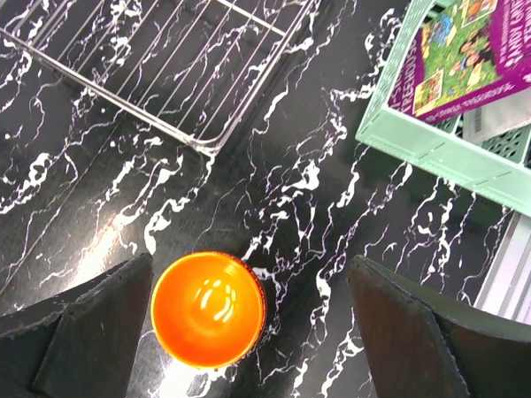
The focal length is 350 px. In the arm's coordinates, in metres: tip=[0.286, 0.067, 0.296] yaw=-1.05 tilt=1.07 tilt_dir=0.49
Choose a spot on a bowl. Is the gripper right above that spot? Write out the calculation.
Bowl: pixel (207, 311)
Going straight down, the gripper lands at: (240, 274)
Offset right in the image ≈ -0.034 m
Offset up in the image ≈ -0.038 m
Image right, in the arm's axes = (cos(yaw), sin(yaw)) = (cos(-1.05), sin(-1.05)) = (0.498, -0.867)
Image up, in the arm's axes = (-sin(yaw), cos(yaw)) = (0.867, 0.498)
Move = offset right × image right + offset up × image up = -0.034 × (0.498, -0.867) + (-0.038) × (0.867, 0.498) = (-0.050, 0.011) m
Target = tip + move = (0.286, 0.067) + (-0.050, 0.011) = (0.236, 0.078) m
Length of the move = √((-0.050)² + 0.011²) = 0.051 m
Lined up (within 0.02 m)? 0.051 ≥ 0.02, so no
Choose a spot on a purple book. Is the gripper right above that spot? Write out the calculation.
Purple book: pixel (469, 57)
Going straight down, the gripper lands at: (240, 274)
Offset right in the image ≈ 0.224 m
Offset up in the image ≈ 0.205 m
Image right, in the arm's axes = (cos(yaw), sin(yaw)) = (cos(-1.05), sin(-1.05)) = (0.498, -0.867)
Image up, in the arm's axes = (-sin(yaw), cos(yaw)) = (0.867, 0.498)
Move = offset right × image right + offset up × image up = 0.224 × (0.498, -0.867) + 0.205 × (0.867, 0.498) = (0.289, -0.092) m
Target = tip + move = (0.286, 0.067) + (0.289, -0.092) = (0.575, -0.025) m
Length of the move = √(0.289² + (-0.092)²) = 0.303 m
Lined up (within 0.02 m)? 0.303 ≥ 0.02, so no
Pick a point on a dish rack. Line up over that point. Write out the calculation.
Dish rack: pixel (186, 65)
Going straight down, the gripper lands at: (240, 274)
Offset right in the image ≈ -0.072 m
Offset up in the image ≈ 0.282 m
Image right, in the arm's axes = (cos(yaw), sin(yaw)) = (cos(-1.05), sin(-1.05)) = (0.498, -0.867)
Image up, in the arm's axes = (-sin(yaw), cos(yaw)) = (0.867, 0.498)
Move = offset right × image right + offset up × image up = -0.072 × (0.498, -0.867) + 0.282 × (0.867, 0.498) = (0.209, 0.203) m
Target = tip + move = (0.286, 0.067) + (0.209, 0.203) = (0.495, 0.270) m
Length of the move = √(0.209² + 0.203²) = 0.291 m
Lined up before the move (within 0.02 m)? 0.291 ≥ 0.02, so no
